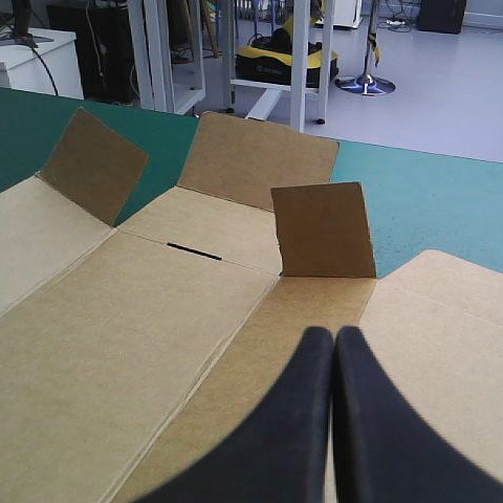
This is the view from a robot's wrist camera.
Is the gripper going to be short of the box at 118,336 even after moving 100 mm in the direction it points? Yes
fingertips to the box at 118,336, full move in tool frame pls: Left by 162 mm, down by 147 mm, forward by 241 mm
